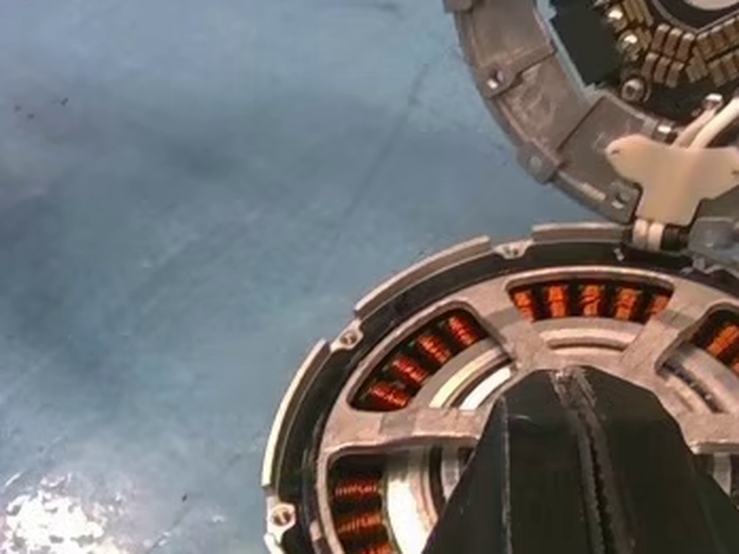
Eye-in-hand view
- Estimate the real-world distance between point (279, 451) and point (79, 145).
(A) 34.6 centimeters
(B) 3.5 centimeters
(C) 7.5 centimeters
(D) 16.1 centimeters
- (D) 16.1 centimeters
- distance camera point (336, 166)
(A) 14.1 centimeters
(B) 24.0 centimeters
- (B) 24.0 centimeters
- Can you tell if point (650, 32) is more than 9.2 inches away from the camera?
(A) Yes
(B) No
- (B) No
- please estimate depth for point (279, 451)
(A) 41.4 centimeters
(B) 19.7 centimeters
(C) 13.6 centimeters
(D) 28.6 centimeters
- (C) 13.6 centimeters
